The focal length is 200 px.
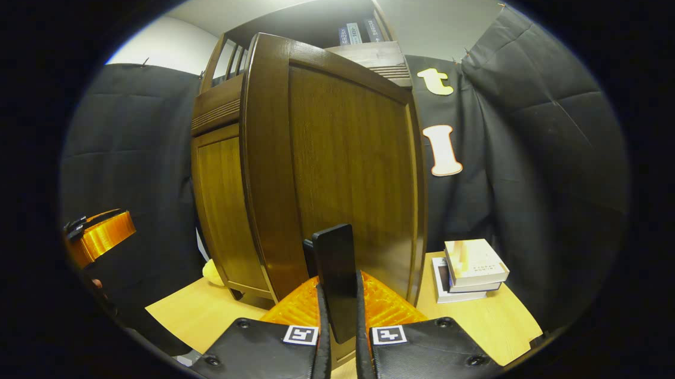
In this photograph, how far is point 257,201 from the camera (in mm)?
130

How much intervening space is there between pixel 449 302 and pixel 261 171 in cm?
64.8

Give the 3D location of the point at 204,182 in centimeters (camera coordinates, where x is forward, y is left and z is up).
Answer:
(41.3, 34.5, 2.4)

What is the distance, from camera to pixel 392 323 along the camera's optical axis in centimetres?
6.9

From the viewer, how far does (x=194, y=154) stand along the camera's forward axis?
40.8cm

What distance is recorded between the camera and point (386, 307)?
8.4cm

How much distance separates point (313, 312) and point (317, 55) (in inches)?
9.63

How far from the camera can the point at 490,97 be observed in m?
0.668

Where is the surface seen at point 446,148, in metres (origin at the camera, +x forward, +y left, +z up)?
(0.946, -0.613, 0.267)

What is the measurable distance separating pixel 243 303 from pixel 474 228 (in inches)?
47.60

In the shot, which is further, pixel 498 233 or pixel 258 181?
pixel 498 233

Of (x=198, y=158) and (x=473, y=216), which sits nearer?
(x=198, y=158)

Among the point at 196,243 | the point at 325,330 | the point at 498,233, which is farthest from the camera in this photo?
the point at 196,243

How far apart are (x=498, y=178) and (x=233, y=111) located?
112.6 centimetres

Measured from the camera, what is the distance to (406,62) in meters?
0.285

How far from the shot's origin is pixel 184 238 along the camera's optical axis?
2.669 feet

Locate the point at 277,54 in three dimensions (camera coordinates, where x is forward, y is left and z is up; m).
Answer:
(0.129, 0.056, 0.141)

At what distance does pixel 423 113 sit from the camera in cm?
98.4

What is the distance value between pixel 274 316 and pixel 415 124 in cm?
34.5

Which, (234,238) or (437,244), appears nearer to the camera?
(234,238)

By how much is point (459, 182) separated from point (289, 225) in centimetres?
106.7

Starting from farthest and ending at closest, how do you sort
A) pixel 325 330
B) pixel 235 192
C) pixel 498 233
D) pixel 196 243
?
pixel 196 243 → pixel 498 233 → pixel 235 192 → pixel 325 330

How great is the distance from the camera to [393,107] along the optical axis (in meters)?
0.262
